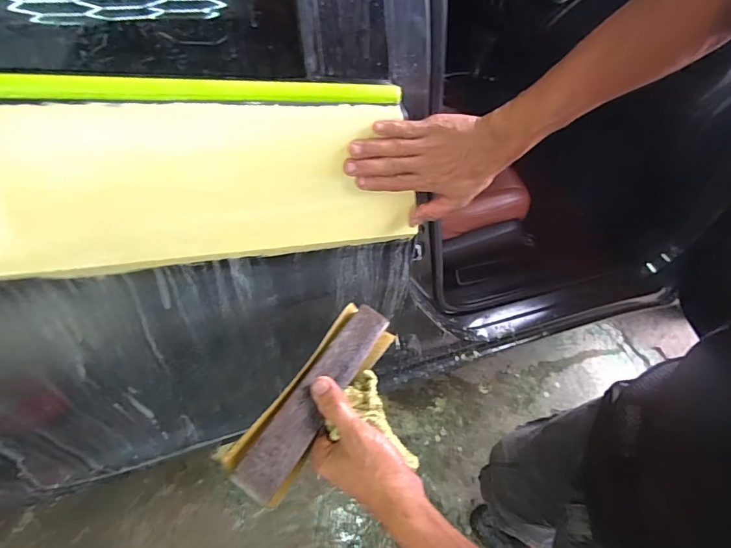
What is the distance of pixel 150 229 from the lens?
0.44 meters

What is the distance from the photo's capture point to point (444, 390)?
49.74 inches

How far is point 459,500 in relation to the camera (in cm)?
108.9

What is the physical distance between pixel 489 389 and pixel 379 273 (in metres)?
0.84

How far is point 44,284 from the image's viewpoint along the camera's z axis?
0.44 metres

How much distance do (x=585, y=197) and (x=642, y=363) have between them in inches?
26.12

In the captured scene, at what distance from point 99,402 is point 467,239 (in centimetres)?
83.8

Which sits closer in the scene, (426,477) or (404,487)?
(404,487)

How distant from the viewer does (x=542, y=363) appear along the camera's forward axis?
1370 millimetres

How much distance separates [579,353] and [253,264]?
126.4 centimetres

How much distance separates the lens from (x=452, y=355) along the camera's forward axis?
3.533ft

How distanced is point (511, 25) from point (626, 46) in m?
1.08

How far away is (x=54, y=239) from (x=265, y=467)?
0.956ft

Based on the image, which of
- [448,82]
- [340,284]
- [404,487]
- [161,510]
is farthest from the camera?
[448,82]

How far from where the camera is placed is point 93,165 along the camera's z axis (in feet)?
1.29

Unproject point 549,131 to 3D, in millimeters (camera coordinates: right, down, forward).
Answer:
(198, -153, 460)

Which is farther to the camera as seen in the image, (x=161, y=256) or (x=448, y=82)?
(x=448, y=82)

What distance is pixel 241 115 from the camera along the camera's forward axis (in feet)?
1.39

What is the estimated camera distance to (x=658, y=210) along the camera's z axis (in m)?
1.18

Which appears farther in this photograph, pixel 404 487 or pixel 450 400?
pixel 450 400

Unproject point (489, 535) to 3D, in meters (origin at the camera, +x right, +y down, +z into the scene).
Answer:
(0.296, 0.625, 1.021)

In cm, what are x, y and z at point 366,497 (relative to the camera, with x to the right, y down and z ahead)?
(0.1, 19.8, 38.1)

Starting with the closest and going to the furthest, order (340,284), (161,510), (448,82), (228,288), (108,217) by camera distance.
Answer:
(108,217), (228,288), (340,284), (161,510), (448,82)
